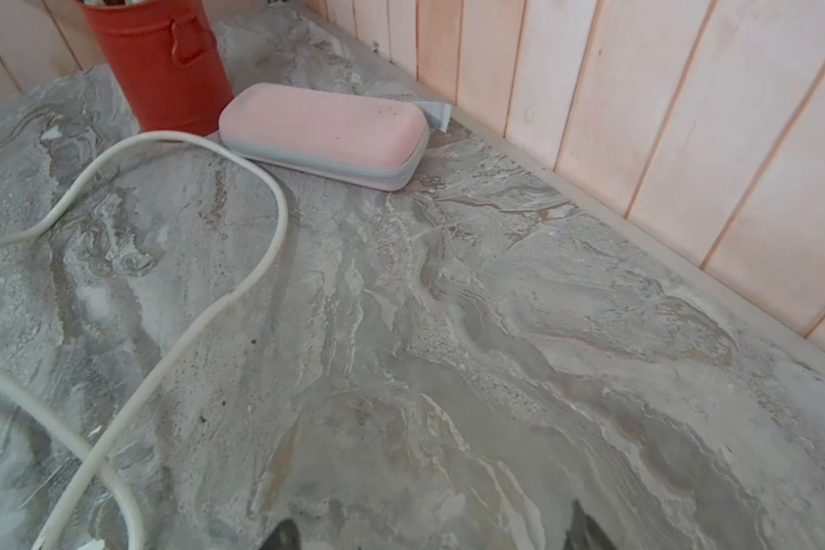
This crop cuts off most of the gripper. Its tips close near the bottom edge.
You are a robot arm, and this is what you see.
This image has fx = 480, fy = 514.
Prompt: How far forward is the pink case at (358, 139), measured from the fingertips along where the gripper points? In inches, please. Reply in plain English.
Response: Along the tool axis, the pink case sits beyond the tool tip by 12.6 inches.

Prompt: How much should the claw move across and up or down to aim at the pink case? In inches, please. Reply in plain English.
Response: The end effector points straight at the pink case after shifting 2.6 inches to the left and 0.2 inches up.

